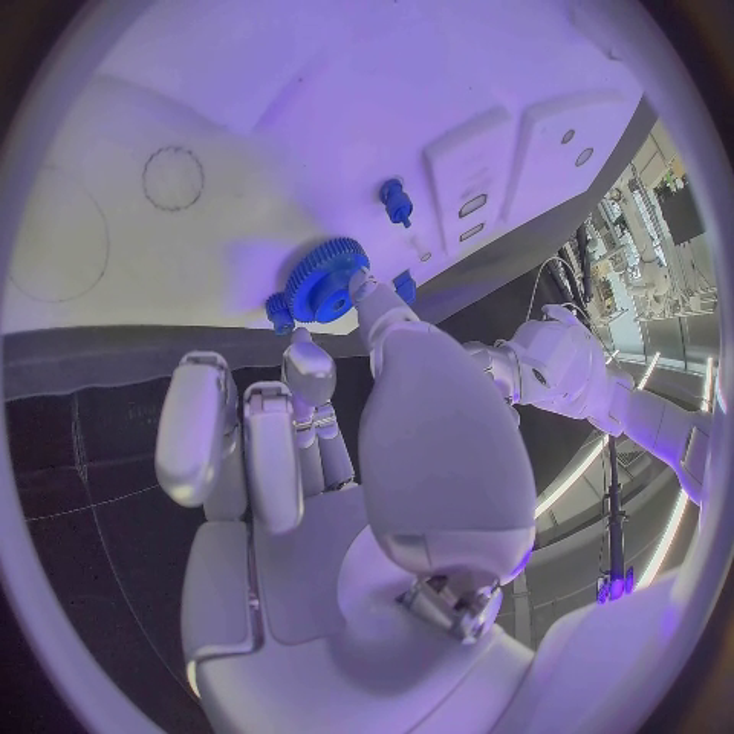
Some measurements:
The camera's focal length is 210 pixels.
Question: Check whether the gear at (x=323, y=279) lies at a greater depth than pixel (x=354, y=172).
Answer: yes

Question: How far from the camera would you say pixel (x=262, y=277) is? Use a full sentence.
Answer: From the viewpoint of this photo, pixel (x=262, y=277) is 11.4 cm away.

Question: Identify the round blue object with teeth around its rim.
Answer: It is a blue gear.

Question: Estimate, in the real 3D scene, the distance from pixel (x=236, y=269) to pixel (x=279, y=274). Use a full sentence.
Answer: From pixel (x=236, y=269) to pixel (x=279, y=274) it is 2.8 cm.

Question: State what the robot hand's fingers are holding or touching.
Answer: A blue gear

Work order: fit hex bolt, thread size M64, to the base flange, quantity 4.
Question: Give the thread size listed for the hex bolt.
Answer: M64

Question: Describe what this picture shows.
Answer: A white robotic hand reaches toward blue parts on a pale surface, with another robot hand and a bright workspace in the background.

